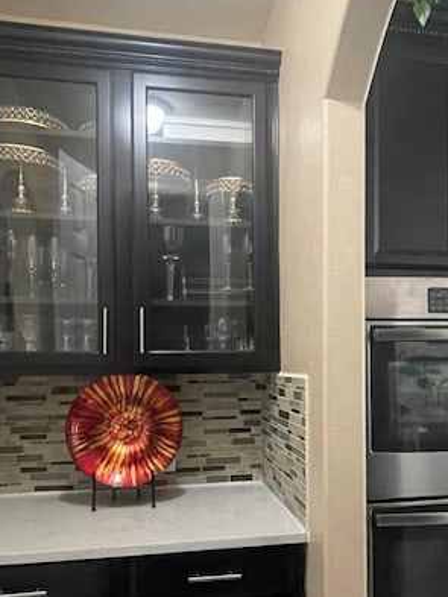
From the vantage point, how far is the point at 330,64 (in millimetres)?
1429

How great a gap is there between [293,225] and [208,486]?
1.03 meters

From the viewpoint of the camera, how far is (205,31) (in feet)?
7.31

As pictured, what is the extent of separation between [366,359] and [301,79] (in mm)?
847

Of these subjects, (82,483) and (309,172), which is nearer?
(309,172)

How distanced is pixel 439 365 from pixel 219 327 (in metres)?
0.73

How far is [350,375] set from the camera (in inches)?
54.4

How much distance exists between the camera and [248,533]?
149cm

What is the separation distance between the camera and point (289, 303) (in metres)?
1.81

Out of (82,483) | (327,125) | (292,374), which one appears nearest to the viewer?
(327,125)

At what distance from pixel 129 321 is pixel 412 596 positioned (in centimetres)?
124

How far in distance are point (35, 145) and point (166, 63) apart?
51 cm

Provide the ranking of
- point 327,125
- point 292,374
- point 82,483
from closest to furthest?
1. point 327,125
2. point 292,374
3. point 82,483

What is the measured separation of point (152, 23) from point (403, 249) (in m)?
1.26

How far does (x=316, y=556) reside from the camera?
141 cm

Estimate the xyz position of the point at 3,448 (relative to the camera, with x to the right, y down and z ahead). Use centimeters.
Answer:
(-80, 56, 203)

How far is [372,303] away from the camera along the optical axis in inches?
64.4

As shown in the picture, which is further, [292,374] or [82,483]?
[82,483]

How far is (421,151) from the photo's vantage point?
1.75 m

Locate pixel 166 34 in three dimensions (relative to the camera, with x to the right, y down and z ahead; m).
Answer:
(-0.21, -0.97, 2.24)

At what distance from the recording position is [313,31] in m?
1.58

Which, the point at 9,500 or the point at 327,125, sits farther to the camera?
the point at 9,500

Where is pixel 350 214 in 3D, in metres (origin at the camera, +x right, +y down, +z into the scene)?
(0.33, -0.20, 1.43)
